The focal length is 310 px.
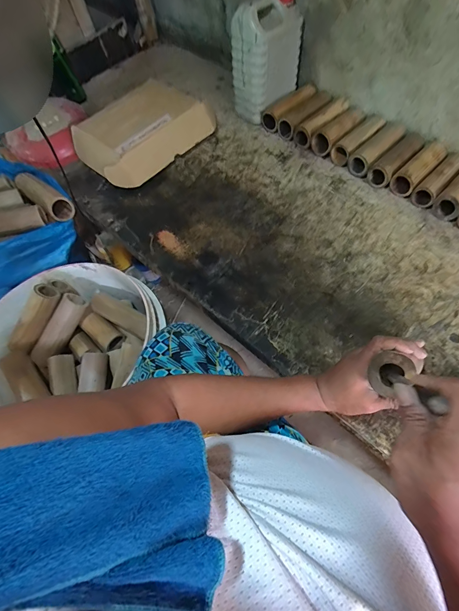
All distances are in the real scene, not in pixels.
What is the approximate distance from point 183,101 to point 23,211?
0.528m

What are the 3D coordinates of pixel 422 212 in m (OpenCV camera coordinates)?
(0.442, -0.211, 0.693)

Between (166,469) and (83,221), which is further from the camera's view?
(83,221)

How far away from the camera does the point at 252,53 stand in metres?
0.766

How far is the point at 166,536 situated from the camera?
0.195 meters

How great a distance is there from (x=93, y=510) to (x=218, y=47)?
1350 mm

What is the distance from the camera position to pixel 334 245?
659mm

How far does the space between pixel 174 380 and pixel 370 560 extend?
0.289 metres

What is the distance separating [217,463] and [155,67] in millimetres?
1261

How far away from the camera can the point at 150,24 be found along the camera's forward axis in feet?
3.748

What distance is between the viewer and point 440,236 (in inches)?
25.76

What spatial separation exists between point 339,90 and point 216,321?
72.7cm

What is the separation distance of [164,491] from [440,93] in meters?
0.921

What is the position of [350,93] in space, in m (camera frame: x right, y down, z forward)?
(0.322, -0.559, 0.833)

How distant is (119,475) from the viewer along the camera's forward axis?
0.207 m

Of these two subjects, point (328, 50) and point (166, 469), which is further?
point (328, 50)

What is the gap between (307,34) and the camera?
827mm

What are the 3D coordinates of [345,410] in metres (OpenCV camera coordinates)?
(0.159, 0.145, 0.407)

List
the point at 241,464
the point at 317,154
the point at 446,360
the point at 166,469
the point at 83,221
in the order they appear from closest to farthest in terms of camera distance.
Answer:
the point at 166,469 → the point at 241,464 → the point at 446,360 → the point at 317,154 → the point at 83,221

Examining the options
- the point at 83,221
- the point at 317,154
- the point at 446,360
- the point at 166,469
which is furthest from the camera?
the point at 83,221

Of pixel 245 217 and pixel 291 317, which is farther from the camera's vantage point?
pixel 245 217

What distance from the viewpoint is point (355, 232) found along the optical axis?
673mm

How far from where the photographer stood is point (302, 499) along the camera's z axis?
282 mm
